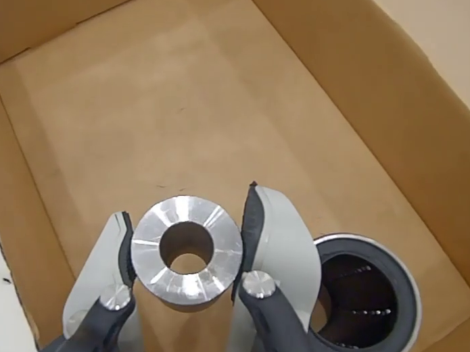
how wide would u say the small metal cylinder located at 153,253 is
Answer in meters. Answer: 0.037 meters
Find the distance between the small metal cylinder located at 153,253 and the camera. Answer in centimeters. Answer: 10.8 centimeters
